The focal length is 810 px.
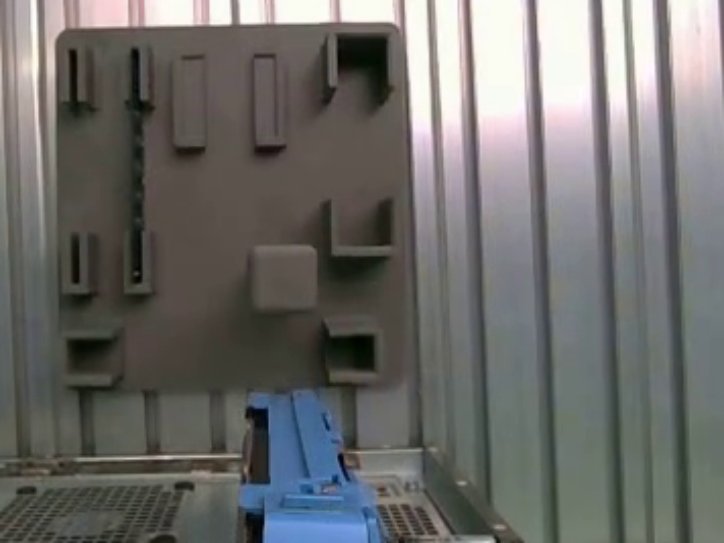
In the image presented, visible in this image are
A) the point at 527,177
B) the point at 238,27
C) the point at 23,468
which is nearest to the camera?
the point at 23,468

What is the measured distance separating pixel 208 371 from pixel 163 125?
14.8cm

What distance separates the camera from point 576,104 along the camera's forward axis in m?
0.503

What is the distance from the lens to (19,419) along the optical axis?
463 millimetres

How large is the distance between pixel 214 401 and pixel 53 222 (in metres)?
0.145

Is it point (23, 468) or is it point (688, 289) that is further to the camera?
point (688, 289)

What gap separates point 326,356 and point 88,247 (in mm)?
150

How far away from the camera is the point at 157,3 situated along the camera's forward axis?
0.471 metres

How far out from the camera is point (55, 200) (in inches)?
18.26

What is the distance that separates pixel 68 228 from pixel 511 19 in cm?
29.4

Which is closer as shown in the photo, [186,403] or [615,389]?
[186,403]

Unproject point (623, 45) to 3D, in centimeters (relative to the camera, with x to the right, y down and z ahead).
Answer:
(15.6, -13.6, 50.6)

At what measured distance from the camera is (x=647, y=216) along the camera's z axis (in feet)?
1.670

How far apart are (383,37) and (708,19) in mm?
208

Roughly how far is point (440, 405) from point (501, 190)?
13.5 centimetres

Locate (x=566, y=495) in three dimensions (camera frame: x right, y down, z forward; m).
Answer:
(0.121, 0.135, 0.506)

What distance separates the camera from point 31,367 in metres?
0.464

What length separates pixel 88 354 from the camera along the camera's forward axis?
1.457 feet

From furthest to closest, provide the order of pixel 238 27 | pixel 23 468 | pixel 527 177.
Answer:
pixel 527 177
pixel 238 27
pixel 23 468

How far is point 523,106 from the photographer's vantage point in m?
0.499

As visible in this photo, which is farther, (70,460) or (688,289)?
(688,289)

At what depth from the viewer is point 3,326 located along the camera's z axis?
0.462m

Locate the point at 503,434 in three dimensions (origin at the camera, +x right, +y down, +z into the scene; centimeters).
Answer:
(8.3, 9.8, 50.1)
